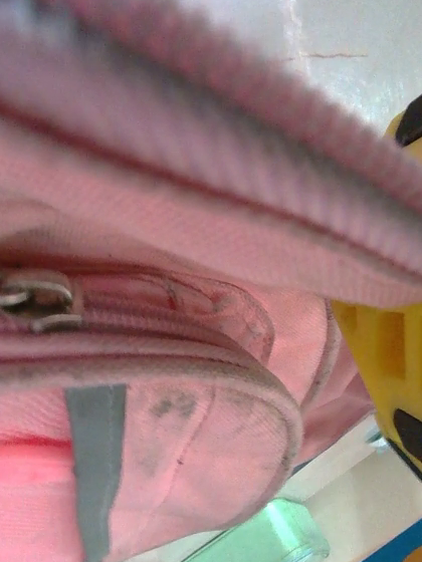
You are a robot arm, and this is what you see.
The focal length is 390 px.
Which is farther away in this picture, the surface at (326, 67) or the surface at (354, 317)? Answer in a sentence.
As for the surface at (326, 67) and the surface at (354, 317), the farther away is the surface at (326, 67).
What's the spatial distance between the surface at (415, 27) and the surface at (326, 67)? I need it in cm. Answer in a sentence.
A straight line from the surface at (415, 27) to the surface at (326, 67) would be 4.5 cm long.
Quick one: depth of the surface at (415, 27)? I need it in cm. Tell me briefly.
The surface at (415, 27) sits 16.3 cm from the camera.
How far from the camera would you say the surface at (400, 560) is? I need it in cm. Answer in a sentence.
The camera is separated from the surface at (400, 560) by 71.4 cm.
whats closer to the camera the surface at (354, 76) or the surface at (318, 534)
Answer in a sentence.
Of the surface at (354, 76) and the surface at (318, 534), the camera is closer to the surface at (354, 76).
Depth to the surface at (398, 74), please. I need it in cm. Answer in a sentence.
In this image, the depth of the surface at (398, 74) is roughly 17.5 cm.
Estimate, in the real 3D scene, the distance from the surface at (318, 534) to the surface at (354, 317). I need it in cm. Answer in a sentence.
The vector from the surface at (318, 534) to the surface at (354, 317) has a length of 76.8 cm.
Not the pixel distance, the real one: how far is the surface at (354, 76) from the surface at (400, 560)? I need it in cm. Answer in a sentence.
distance from the surface at (354, 76) to the surface at (400, 560) is roughly 86.3 cm
